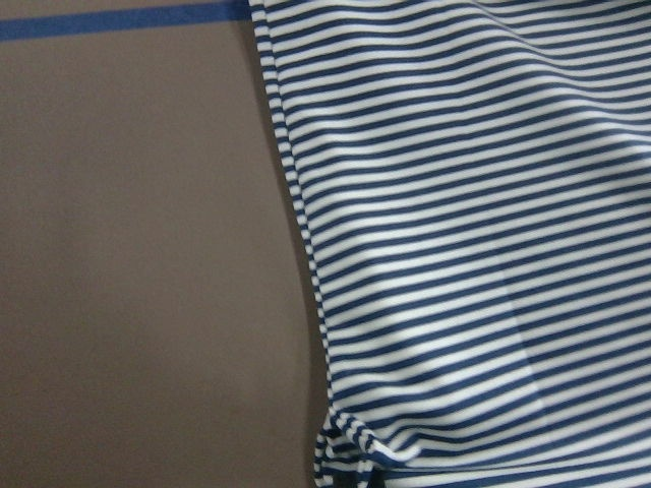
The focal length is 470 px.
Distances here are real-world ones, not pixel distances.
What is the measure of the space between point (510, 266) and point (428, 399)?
0.221ft

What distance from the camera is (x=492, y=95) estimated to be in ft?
0.724

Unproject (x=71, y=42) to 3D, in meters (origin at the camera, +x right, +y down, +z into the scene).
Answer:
(-0.112, -0.091, 0.208)

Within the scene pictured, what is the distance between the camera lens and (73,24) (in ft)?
0.692

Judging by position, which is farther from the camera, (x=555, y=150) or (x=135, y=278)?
(x=555, y=150)

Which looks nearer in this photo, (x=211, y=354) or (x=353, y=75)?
(x=211, y=354)

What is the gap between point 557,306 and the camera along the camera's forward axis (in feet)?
0.659

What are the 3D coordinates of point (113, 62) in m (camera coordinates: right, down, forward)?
(-0.093, -0.081, 0.207)

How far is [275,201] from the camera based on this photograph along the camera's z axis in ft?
0.658

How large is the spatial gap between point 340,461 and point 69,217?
145mm

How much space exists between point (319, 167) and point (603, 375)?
0.483 feet

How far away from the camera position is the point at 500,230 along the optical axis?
20.7cm

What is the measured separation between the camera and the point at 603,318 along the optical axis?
0.201 metres

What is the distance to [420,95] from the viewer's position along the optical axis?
21.6 cm

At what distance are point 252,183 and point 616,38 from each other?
0.202 m

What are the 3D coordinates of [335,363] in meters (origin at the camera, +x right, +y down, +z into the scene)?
(0.004, 0.046, 0.186)

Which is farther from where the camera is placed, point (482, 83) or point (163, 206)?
point (482, 83)

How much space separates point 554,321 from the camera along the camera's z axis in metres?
0.200

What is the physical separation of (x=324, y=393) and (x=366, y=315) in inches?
1.37

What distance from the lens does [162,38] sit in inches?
8.32

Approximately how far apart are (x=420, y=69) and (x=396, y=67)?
1.3cm
